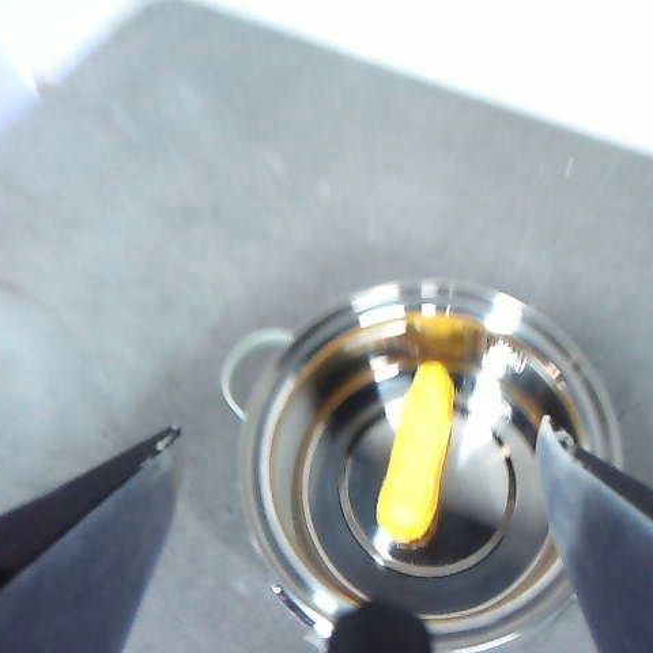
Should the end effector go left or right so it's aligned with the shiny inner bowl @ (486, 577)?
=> Right
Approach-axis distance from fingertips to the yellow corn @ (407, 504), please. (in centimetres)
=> Approximately 23.0 cm
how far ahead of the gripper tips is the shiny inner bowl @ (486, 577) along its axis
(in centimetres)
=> Approximately 23.1 cm
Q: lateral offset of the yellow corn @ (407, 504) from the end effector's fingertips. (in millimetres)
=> Right: 25 mm
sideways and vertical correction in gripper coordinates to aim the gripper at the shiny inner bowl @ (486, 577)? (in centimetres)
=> Right: 8.3 cm, then down: 25.8 cm
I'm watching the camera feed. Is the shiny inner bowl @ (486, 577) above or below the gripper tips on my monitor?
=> Below
